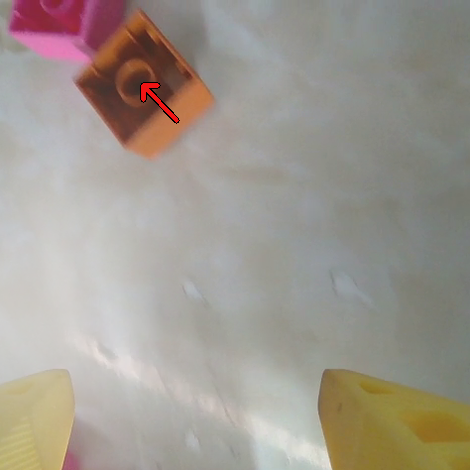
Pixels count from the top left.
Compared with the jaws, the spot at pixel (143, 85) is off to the left.
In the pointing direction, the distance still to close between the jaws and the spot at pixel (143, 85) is 68 mm.
